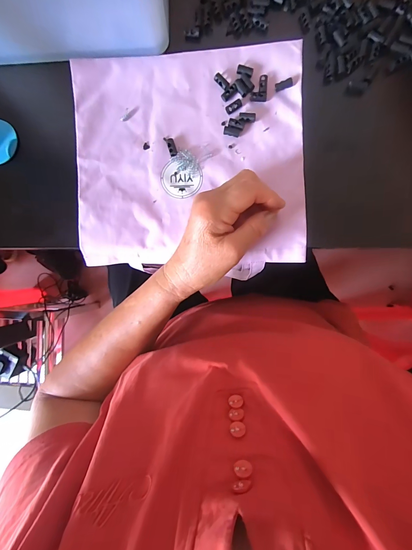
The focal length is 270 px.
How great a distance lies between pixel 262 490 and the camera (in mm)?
159

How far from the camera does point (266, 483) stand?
16.2 cm

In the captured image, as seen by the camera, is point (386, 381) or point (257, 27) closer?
point (386, 381)

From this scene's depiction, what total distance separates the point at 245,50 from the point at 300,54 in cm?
6.1

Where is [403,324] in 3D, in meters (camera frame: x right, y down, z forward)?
(0.705, 0.176, 0.950)

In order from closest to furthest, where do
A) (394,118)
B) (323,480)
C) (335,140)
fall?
(323,480)
(394,118)
(335,140)

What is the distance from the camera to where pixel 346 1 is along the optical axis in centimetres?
29.2

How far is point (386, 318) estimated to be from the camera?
1.00 metres

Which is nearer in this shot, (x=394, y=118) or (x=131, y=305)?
(x=131, y=305)

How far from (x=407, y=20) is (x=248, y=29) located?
0.17 m

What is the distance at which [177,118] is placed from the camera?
12.20 inches

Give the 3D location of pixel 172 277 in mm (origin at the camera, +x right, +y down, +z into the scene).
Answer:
(-34, 2, 269)

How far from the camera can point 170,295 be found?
10.67 inches

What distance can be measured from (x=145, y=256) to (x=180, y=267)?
0.08 meters

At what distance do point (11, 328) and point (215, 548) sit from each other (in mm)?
822

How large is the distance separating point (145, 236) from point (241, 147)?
15.1 centimetres

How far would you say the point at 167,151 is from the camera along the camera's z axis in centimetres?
31.1

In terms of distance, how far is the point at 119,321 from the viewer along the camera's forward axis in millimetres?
293

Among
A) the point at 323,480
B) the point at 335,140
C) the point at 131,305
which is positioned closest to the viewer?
the point at 323,480

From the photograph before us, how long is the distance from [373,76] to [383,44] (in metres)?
0.04

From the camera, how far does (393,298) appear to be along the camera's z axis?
100.2 cm

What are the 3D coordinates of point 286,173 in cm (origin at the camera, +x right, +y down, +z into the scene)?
(9.0, -11.4, 29.7)
